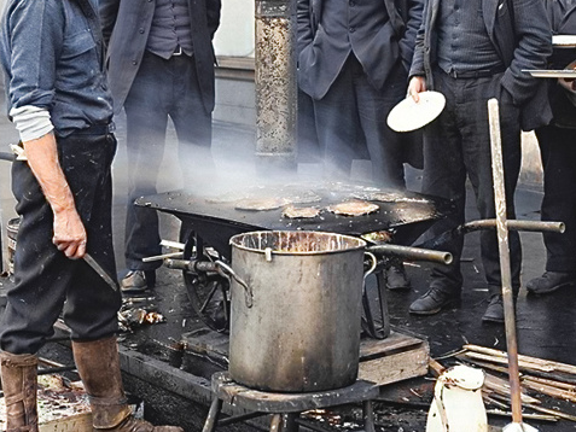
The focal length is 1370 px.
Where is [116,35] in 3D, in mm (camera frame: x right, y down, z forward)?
(-905, -953, 7234)

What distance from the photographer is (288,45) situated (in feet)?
18.9

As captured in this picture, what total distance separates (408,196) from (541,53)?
1083 millimetres

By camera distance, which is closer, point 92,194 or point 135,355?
point 92,194

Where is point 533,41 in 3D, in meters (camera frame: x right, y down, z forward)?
(1.14, -0.81, 6.35)

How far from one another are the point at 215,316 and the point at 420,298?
1202mm

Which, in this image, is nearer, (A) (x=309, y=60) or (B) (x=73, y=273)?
(B) (x=73, y=273)

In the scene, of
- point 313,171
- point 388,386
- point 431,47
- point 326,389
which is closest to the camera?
point 326,389

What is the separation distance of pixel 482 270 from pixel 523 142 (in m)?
2.97

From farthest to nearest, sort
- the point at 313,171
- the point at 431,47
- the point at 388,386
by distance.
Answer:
the point at 313,171 → the point at 431,47 → the point at 388,386

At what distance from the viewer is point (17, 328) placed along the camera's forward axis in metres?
5.12

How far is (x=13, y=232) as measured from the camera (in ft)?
20.3

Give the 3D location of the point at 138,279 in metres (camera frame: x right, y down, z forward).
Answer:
(-0.78, 0.33, 7.20)

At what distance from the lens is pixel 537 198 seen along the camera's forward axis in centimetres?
971

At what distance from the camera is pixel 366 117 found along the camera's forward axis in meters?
7.30

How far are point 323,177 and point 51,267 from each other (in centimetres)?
191

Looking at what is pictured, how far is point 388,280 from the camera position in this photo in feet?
23.7

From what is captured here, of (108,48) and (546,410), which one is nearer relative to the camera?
(546,410)

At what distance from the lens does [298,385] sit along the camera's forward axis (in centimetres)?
451

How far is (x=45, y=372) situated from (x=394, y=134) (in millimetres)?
2291

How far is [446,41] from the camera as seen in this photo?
656cm

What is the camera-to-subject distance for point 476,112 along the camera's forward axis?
6.49 metres

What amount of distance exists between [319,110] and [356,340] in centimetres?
296
